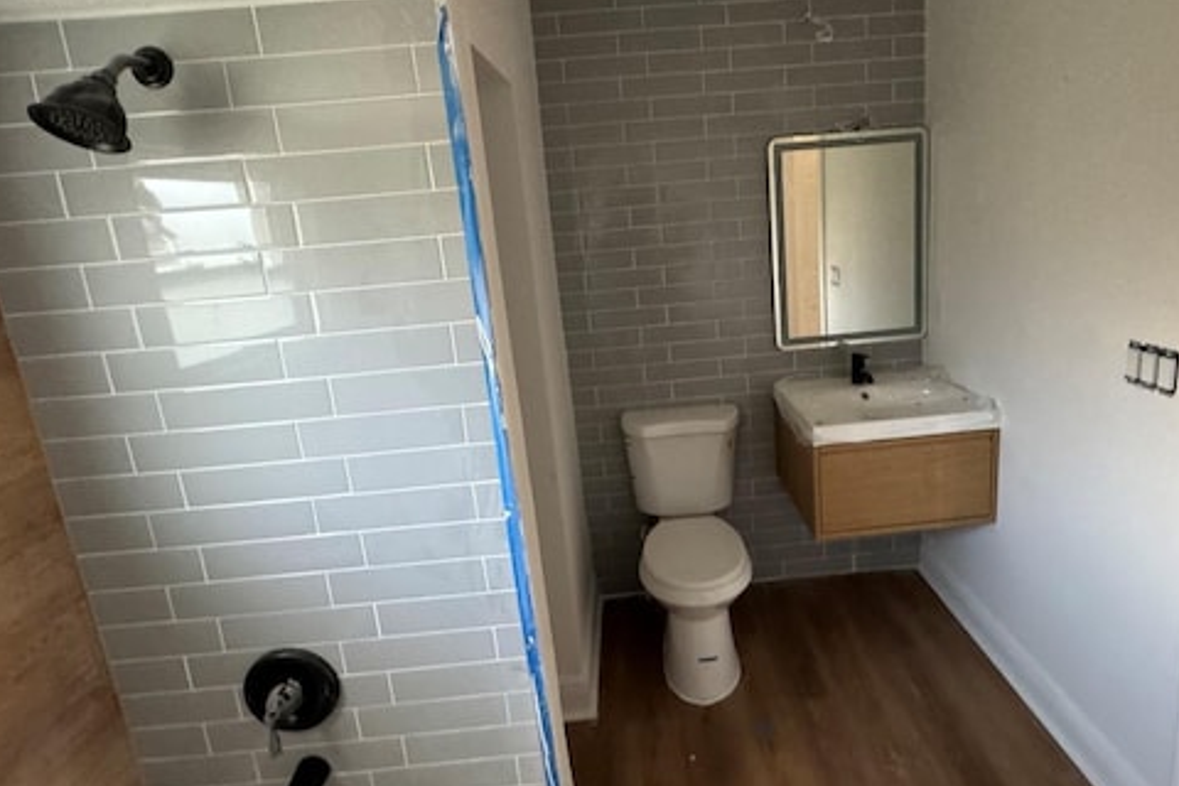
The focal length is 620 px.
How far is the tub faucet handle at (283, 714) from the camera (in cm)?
111.6
